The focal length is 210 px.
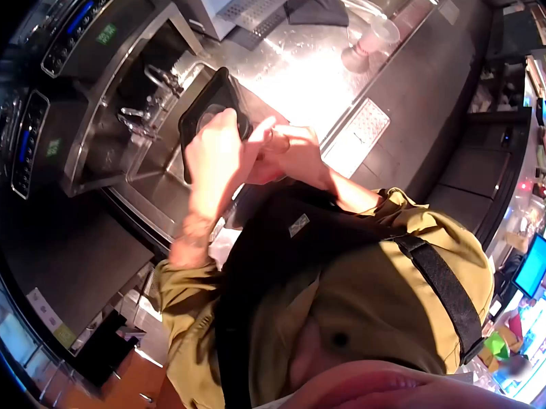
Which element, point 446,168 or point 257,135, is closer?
point 257,135

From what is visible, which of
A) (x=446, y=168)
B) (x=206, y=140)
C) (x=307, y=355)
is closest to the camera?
(x=307, y=355)

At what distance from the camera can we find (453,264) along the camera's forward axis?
0.142 meters

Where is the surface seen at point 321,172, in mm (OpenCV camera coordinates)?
(72, -49, 308)

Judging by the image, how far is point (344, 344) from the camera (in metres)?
0.128

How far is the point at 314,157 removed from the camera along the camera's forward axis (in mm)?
301

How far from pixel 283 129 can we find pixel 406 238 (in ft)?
0.731

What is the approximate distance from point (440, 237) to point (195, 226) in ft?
0.994

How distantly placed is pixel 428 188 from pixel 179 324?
67.23 inches

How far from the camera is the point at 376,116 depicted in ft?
4.185

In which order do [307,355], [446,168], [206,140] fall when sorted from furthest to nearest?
[446,168] > [206,140] > [307,355]

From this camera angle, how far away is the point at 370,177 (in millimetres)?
1305

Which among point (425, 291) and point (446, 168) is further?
point (446, 168)

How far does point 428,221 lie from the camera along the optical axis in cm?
19.9

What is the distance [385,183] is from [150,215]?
1.353 metres

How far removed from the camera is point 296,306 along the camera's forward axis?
0.161 metres

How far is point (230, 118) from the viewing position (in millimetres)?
240

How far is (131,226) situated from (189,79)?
0.497 meters

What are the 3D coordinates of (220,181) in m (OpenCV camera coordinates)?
(-0.062, -0.027, 0.241)

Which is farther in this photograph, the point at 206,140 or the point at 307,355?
the point at 206,140

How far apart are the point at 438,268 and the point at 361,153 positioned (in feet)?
4.281

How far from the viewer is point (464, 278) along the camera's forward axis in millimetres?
125

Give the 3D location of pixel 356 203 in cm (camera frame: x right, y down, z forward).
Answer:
(14.2, -0.2, 34.3)
